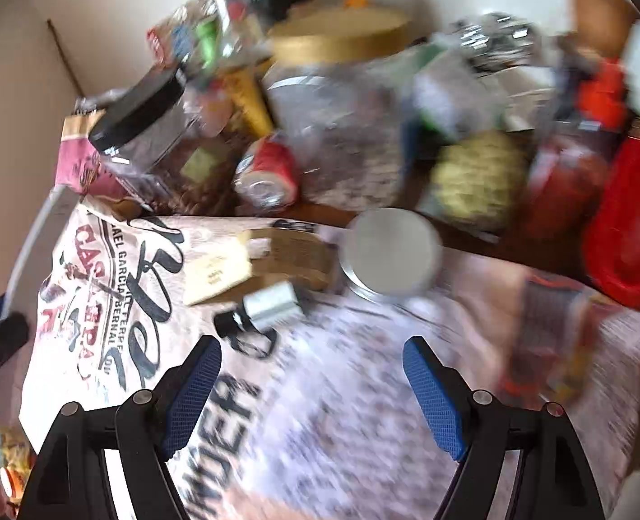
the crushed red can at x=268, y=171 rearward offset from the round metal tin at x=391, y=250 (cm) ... 3.2
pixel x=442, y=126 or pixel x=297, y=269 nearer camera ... pixel x=297, y=269
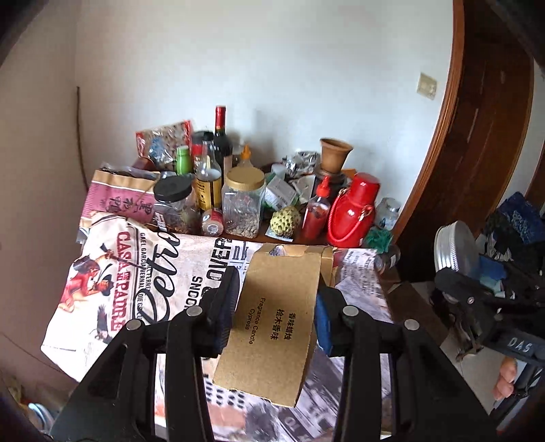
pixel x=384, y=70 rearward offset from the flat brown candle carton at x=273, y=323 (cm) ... 39.3
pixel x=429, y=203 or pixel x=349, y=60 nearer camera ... pixel x=349, y=60
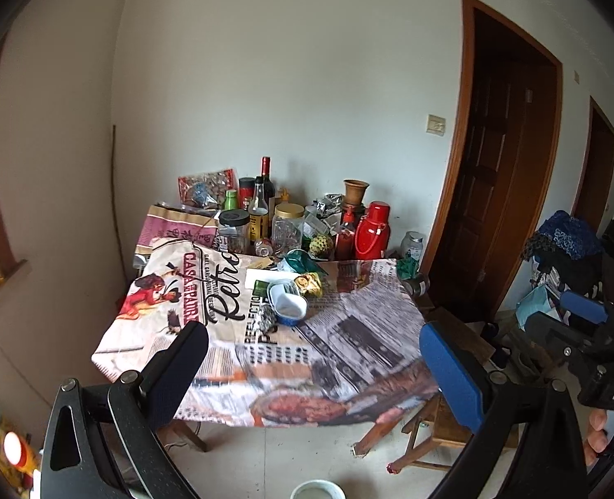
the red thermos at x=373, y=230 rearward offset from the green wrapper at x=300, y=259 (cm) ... 11.9
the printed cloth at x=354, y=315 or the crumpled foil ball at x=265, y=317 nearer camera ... crumpled foil ball
